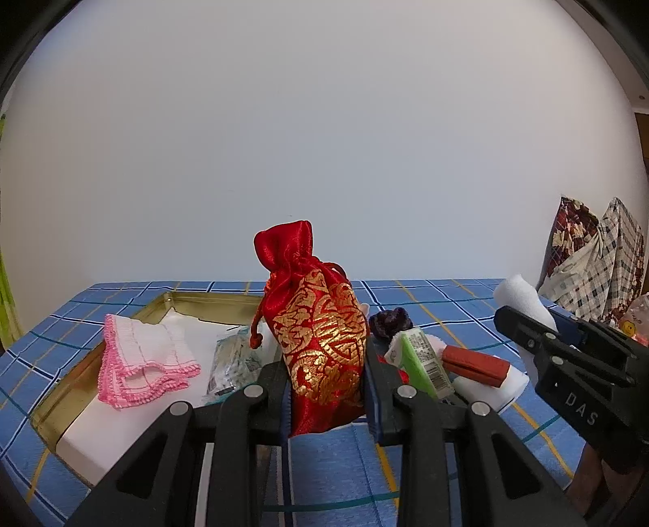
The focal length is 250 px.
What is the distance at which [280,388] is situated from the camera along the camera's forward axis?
8.1 centimetres

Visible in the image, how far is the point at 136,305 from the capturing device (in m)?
0.336

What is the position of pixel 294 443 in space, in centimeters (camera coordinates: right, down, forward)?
(-2.5, 12.5, 16.0)

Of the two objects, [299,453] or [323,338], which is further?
[299,453]

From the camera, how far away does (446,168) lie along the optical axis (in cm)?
46.2

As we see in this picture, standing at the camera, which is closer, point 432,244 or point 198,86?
point 198,86

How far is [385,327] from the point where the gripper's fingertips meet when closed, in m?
0.151

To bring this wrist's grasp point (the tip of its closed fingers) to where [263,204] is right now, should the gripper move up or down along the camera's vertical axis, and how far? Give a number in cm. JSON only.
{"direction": "up", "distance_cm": 17.3}

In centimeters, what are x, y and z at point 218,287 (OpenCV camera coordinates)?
(-20.5, 1.5, 44.1)

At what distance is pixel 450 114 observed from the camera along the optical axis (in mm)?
416

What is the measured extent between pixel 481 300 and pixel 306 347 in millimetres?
451

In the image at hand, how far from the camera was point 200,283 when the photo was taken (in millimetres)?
457

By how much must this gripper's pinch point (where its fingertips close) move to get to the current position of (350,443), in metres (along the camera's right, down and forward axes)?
(0.018, 0.091, 0.032)

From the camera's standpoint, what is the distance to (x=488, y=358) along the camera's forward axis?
198 millimetres

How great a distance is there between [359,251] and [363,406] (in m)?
0.426

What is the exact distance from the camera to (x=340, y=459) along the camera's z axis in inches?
5.79

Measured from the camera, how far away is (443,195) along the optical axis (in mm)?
484

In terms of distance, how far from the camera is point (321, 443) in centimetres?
16.1

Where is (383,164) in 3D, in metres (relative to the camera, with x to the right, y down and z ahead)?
(0.109, -0.224, 0.444)

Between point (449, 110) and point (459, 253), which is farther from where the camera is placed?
point (459, 253)

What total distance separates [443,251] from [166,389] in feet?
1.877

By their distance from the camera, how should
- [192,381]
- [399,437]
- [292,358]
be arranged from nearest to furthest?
[399,437]
[292,358]
[192,381]

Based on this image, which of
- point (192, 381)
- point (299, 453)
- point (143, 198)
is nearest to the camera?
point (299, 453)

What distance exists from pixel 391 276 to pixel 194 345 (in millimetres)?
412

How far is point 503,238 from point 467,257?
144 millimetres

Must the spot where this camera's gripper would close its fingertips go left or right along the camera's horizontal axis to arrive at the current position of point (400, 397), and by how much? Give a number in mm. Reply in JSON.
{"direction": "right", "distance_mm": 24}

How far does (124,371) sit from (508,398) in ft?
1.132
